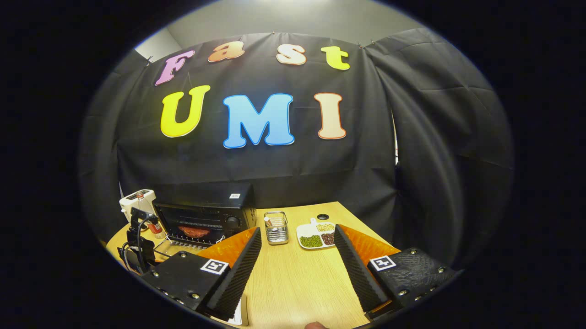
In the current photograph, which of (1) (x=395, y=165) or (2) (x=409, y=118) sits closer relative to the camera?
(2) (x=409, y=118)

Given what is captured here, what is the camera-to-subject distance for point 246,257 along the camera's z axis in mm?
88

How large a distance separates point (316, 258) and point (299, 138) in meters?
0.561

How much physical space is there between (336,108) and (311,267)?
30.49 inches

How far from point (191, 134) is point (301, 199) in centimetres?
68.1

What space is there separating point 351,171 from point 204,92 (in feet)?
3.034

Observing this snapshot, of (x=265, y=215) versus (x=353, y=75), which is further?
(x=353, y=75)

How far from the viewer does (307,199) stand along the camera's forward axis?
2.336 ft

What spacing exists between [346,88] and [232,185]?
809 mm

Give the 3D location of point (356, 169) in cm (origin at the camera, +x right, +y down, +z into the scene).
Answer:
(32.9, 1.1, 73.2)

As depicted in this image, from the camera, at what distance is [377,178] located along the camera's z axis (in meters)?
0.734

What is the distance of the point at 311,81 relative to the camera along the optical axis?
2.159 ft

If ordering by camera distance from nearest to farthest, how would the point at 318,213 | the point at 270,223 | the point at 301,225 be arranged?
1. the point at 270,223
2. the point at 301,225
3. the point at 318,213

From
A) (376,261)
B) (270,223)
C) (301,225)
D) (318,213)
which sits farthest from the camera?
(318,213)

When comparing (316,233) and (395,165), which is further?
(395,165)

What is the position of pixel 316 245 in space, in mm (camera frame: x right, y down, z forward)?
(64, 262, 375)

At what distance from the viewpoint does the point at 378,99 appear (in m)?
0.697

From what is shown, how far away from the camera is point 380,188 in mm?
735

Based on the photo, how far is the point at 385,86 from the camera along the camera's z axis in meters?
0.659

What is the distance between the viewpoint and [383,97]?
0.685 m

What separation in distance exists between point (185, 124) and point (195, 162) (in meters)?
0.240

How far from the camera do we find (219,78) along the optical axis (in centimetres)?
58.1

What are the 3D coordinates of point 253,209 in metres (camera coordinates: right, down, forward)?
(-0.160, 0.191, 0.545)
